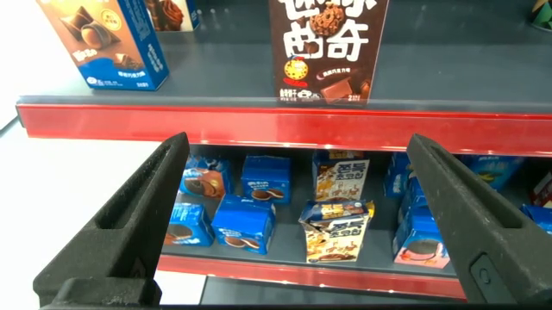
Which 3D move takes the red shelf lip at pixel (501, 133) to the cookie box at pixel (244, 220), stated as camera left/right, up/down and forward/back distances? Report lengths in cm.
Left by 27.3 cm, down by 14.4 cm, forward by 28.0 cm
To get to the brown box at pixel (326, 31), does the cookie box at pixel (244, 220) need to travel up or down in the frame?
Up
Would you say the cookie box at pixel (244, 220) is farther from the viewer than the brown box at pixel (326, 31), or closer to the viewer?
Farther
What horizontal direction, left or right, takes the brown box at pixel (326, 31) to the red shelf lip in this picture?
Right
